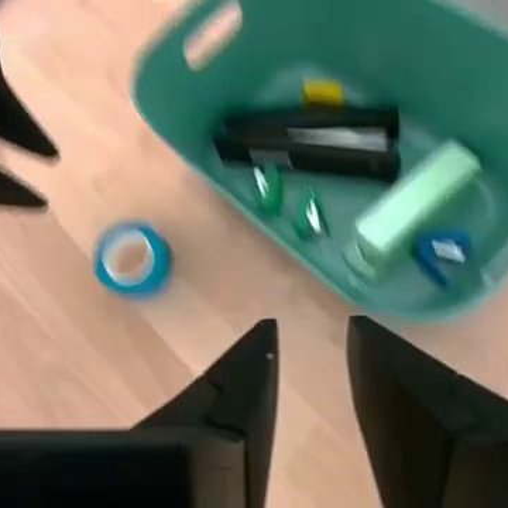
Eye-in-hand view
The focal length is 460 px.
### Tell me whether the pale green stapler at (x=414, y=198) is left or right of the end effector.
The answer is right.

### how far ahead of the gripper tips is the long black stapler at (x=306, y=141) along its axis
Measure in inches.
Looks like 11.3 in.

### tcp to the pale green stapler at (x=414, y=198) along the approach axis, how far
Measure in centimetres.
22.5 cm.

